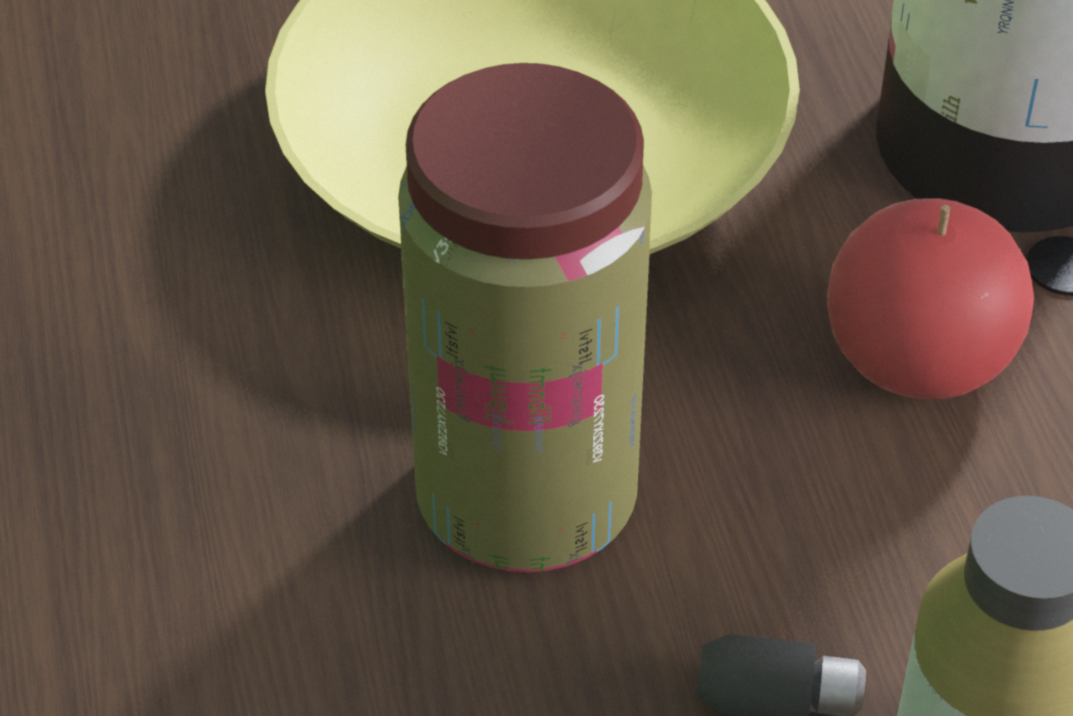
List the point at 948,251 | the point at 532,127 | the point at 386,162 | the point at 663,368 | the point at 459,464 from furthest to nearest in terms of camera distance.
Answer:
1. the point at 386,162
2. the point at 663,368
3. the point at 948,251
4. the point at 459,464
5. the point at 532,127

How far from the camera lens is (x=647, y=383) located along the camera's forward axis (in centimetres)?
72.9

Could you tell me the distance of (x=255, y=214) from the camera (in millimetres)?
778

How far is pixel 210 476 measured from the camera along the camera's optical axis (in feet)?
2.313

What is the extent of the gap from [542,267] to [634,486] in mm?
116

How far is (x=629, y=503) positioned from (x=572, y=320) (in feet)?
0.323

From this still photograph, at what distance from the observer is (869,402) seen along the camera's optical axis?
2.375 ft

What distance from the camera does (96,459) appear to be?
70.9 cm

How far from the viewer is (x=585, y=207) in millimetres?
577

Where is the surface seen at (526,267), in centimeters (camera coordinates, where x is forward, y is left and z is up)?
(58.6, 0.3, 2.2)

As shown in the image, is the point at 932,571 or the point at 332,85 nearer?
the point at 932,571

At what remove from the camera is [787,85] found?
769 millimetres

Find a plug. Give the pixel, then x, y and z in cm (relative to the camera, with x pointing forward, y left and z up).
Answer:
(777, 678), at (63.4, -6.4, -8.5)

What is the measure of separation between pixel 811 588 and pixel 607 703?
0.231 feet

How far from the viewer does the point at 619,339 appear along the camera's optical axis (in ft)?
2.024

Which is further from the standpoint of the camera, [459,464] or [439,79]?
[439,79]

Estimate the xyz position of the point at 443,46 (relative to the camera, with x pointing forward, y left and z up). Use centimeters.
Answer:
(82.1, 3.2, 10.7)

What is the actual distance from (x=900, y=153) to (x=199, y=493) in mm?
255
